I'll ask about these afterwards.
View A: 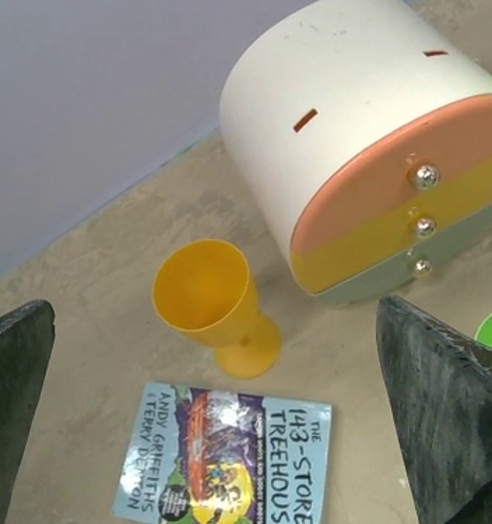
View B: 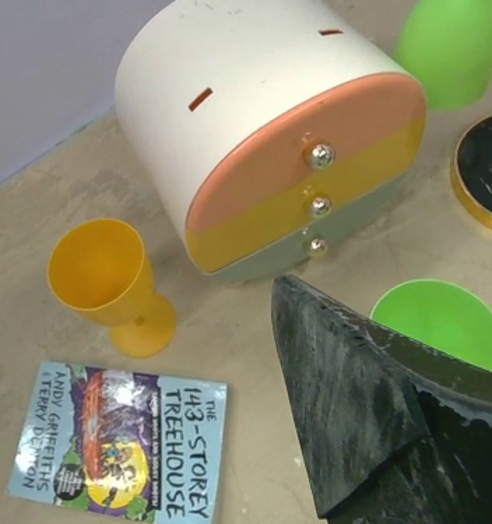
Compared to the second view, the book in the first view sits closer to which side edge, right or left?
Right.
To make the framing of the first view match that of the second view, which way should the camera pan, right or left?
Right.
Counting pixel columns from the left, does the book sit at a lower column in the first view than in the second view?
No.
